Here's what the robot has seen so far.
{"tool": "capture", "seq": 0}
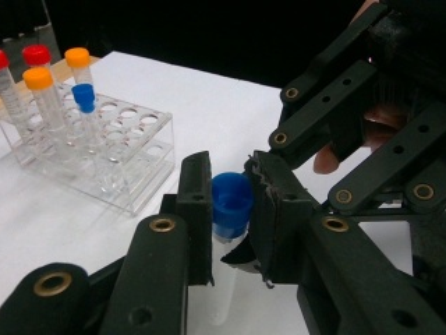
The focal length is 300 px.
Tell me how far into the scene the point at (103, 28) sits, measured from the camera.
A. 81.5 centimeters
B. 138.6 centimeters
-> B. 138.6 centimeters
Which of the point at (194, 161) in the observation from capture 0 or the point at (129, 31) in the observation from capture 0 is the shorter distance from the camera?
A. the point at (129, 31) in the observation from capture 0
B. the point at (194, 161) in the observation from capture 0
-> B. the point at (194, 161) in the observation from capture 0
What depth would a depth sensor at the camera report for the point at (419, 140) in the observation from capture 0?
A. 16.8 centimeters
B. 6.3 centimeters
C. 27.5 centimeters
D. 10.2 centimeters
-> D. 10.2 centimeters
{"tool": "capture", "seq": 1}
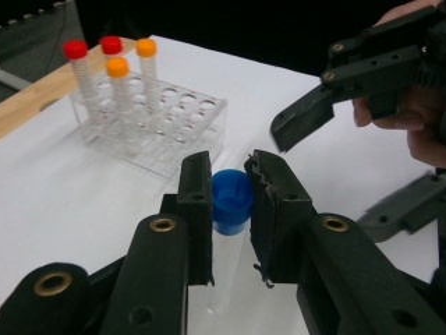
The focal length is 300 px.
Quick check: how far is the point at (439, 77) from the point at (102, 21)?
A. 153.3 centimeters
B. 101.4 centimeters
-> A. 153.3 centimeters
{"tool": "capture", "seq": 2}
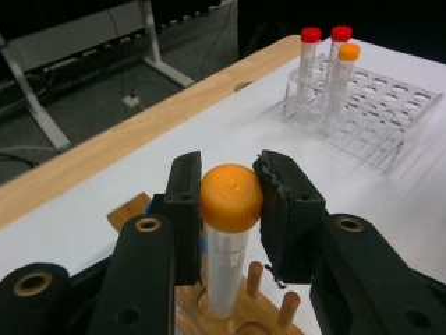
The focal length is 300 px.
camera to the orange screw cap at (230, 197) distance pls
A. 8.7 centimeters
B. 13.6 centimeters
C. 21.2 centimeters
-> A. 8.7 centimeters
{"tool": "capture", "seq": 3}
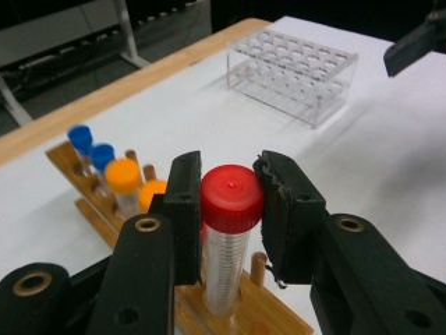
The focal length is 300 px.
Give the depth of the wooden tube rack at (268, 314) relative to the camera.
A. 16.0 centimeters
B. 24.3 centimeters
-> A. 16.0 centimeters
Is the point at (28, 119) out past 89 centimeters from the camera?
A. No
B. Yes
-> B. Yes
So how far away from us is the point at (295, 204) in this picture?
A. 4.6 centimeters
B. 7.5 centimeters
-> B. 7.5 centimeters
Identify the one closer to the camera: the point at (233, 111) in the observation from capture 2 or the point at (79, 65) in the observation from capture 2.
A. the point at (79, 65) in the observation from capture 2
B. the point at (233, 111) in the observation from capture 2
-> B. the point at (233, 111) in the observation from capture 2
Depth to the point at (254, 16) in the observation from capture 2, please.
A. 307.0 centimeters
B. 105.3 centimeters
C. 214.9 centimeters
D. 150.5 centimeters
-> D. 150.5 centimeters
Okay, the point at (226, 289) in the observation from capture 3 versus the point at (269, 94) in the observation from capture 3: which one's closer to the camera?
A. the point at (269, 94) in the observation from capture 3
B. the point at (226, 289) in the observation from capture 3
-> B. the point at (226, 289) in the observation from capture 3
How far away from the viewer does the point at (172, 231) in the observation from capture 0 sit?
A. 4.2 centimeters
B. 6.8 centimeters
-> B. 6.8 centimeters
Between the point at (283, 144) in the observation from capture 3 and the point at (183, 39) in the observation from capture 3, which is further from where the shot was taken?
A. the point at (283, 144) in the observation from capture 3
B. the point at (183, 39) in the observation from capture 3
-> B. the point at (183, 39) in the observation from capture 3
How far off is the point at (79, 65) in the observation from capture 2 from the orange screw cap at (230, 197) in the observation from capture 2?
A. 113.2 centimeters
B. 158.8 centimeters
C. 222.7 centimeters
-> C. 222.7 centimeters
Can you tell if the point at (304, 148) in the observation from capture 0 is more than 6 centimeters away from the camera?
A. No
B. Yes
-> B. Yes
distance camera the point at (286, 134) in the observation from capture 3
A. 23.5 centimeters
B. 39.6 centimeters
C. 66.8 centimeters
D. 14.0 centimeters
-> B. 39.6 centimeters
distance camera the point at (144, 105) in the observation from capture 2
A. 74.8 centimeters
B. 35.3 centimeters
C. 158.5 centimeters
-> C. 158.5 centimeters
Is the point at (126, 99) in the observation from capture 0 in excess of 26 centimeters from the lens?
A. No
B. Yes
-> B. Yes
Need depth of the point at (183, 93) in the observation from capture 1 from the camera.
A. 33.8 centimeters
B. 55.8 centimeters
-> A. 33.8 centimeters
